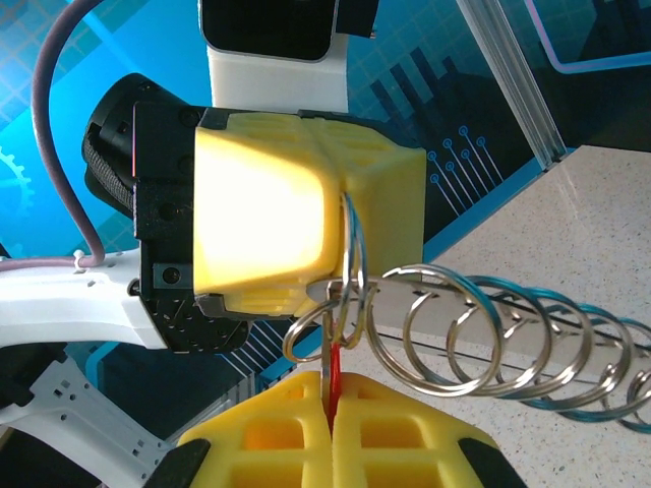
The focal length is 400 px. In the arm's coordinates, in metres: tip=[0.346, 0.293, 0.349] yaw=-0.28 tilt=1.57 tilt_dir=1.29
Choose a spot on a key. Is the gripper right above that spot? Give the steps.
Key: pixel (334, 371)
Going straight down, the gripper lands at: (332, 395)
Error right in the image ≈ 0.007 m
Error up in the image ≈ -0.004 m
Image right, in the arm's axes = (cos(yaw), sin(yaw)) = (cos(-0.28), sin(-0.28)) = (0.961, -0.276)
Image up, in the arm's axes = (-sin(yaw), cos(yaw)) = (0.276, 0.961)
Move = error right × image right + error up × image up = 0.007 × (0.961, -0.276) + (-0.004) × (0.276, 0.961) = (0.006, -0.006) m
Target = tip + move = (0.346, 0.293) + (0.006, -0.006) = (0.352, 0.287) m
Distance to move = √(0.006² + (-0.006)²) = 0.008 m
Lined up (within 0.02 m)? 0.008 < 0.02, so yes
